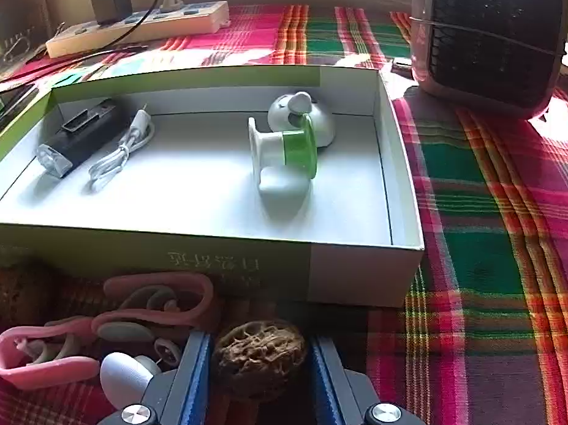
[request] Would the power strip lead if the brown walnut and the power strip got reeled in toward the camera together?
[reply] no
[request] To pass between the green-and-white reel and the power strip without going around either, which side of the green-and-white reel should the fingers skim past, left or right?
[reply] left
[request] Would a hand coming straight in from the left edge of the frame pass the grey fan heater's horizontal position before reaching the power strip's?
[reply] no
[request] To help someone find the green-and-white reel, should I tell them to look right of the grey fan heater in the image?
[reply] no
